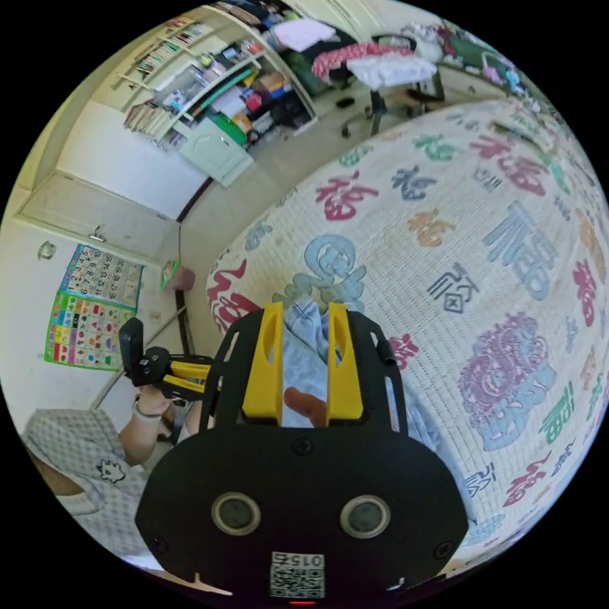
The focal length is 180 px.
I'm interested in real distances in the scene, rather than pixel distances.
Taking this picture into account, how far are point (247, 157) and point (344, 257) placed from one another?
2378mm

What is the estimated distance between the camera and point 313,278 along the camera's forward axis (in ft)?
1.105

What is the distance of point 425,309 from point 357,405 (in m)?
0.240

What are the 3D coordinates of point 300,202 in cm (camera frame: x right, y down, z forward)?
(-1.2, -25.6, 38.0)

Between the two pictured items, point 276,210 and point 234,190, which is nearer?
point 276,210

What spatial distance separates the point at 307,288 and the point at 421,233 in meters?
0.229

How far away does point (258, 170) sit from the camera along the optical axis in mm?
1592

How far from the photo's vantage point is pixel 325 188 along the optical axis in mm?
355

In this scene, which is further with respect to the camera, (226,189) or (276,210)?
(226,189)

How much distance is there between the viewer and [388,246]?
278mm

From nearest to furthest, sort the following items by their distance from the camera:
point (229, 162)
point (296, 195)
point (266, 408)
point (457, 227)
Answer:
point (266, 408), point (457, 227), point (296, 195), point (229, 162)

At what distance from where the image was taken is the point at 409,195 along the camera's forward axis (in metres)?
0.263

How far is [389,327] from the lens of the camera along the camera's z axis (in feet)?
0.850

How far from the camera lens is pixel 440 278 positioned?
0.227 metres

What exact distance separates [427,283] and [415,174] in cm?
23.6

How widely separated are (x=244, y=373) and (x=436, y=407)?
284 millimetres

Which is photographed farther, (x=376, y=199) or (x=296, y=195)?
(x=296, y=195)

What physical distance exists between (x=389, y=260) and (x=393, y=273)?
0.025 metres

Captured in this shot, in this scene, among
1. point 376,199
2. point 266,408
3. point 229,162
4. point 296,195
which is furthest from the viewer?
point 229,162

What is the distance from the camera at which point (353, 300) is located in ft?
0.965

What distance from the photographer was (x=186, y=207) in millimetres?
2441

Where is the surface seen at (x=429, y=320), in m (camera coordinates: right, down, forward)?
(0.186, 0.015, 0.229)

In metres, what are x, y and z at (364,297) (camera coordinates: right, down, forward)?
(0.098, -0.021, 0.286)
